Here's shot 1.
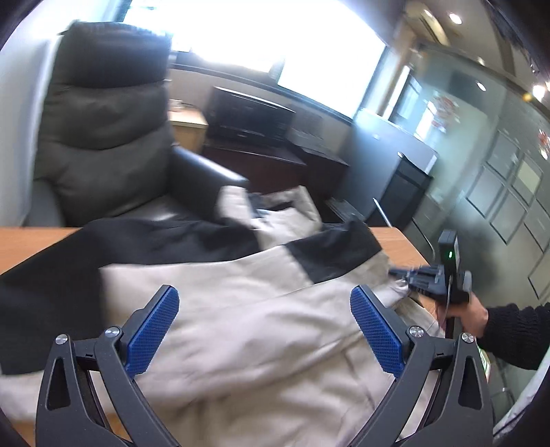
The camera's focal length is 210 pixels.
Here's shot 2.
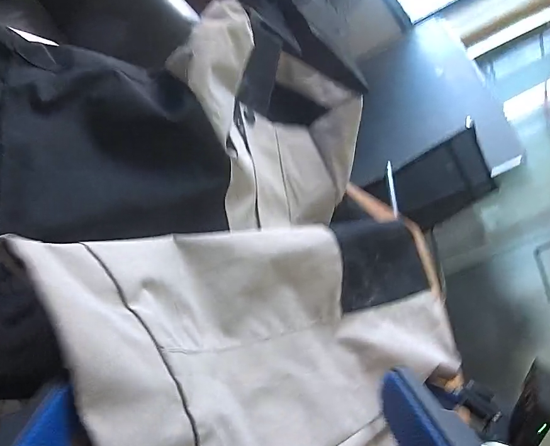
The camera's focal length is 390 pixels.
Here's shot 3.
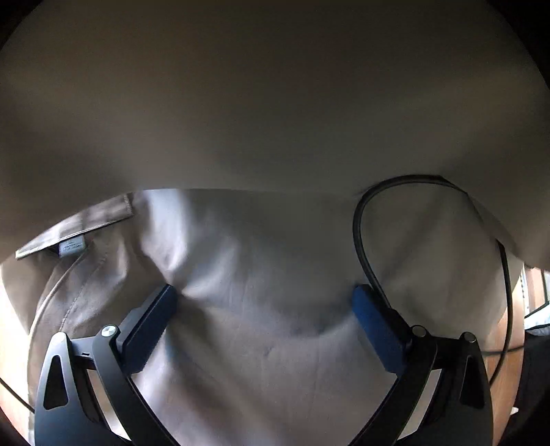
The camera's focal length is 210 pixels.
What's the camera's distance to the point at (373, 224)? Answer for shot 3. Estimated at 11.4 cm.
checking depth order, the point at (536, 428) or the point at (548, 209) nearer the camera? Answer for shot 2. The point at (536, 428), it seems.
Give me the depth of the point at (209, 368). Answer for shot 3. 8.8 cm, roughly.
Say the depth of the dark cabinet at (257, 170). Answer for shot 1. I'd estimate 133.3 cm.
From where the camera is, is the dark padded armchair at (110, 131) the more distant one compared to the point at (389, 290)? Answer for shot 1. yes
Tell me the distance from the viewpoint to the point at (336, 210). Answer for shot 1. That's 174.8 cm.
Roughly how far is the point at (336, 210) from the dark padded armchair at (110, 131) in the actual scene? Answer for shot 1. Best guess: 168.7 cm.
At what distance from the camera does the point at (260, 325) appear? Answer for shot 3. Somewhere near 9.8 cm.
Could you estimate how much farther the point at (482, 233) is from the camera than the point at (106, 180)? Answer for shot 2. It's 148.0 cm deeper.
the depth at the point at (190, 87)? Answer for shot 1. Depth: 121.3 cm.
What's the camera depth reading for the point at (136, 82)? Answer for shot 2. 23.2 cm or so.
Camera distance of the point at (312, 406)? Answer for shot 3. Approximately 7.9 cm.
